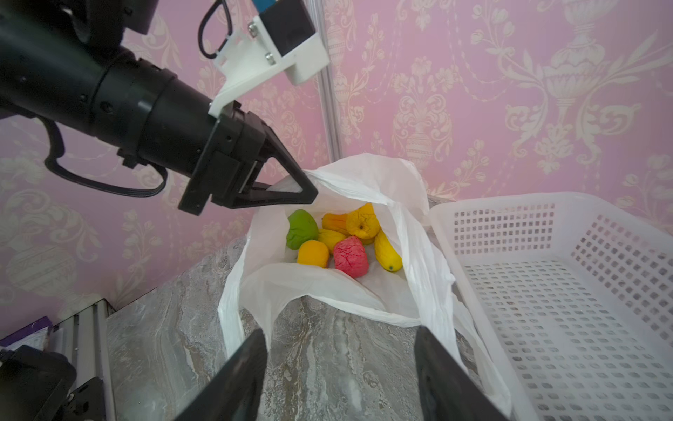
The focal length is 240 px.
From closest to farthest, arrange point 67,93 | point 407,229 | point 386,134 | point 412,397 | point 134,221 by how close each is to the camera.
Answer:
1. point 67,93
2. point 407,229
3. point 412,397
4. point 134,221
5. point 386,134

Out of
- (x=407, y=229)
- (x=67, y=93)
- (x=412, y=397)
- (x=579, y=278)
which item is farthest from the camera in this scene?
(x=579, y=278)

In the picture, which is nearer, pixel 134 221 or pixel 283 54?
pixel 283 54

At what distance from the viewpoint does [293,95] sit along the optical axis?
726mm

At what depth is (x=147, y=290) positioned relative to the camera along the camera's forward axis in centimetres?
57.1

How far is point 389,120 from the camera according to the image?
69.0 cm

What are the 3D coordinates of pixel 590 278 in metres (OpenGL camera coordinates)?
(0.389, -0.107, -0.365)

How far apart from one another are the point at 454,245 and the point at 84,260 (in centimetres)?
73.4

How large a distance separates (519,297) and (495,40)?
0.44 metres

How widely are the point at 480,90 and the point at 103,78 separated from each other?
59.7 cm

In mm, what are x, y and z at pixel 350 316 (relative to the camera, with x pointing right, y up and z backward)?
(20, -172, -390)

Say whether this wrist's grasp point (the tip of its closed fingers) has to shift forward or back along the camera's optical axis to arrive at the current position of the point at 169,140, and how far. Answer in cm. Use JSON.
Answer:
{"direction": "forward", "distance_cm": 5.8}

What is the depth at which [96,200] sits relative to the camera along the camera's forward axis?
0.47 meters

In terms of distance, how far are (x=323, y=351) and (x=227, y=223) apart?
0.46m

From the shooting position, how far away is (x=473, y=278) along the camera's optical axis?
0.41 m

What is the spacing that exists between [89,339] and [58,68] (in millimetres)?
521

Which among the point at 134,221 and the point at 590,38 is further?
the point at 134,221

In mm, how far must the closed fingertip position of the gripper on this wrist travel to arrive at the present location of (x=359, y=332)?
302

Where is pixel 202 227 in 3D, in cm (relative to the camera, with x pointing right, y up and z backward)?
(-36.1, -5.7, -62.9)

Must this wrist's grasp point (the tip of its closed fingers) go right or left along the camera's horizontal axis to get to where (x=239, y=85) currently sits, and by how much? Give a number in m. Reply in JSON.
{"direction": "left", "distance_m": 0.065}

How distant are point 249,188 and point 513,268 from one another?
1.471 feet

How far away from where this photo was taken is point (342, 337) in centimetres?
36.1

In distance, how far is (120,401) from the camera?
33.2 centimetres

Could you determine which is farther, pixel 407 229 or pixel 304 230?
pixel 304 230

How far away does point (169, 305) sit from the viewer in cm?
46.7

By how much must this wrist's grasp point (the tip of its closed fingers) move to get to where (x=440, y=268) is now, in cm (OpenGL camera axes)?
(9.5, -0.4, -12.3)

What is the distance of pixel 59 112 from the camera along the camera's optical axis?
0.449ft
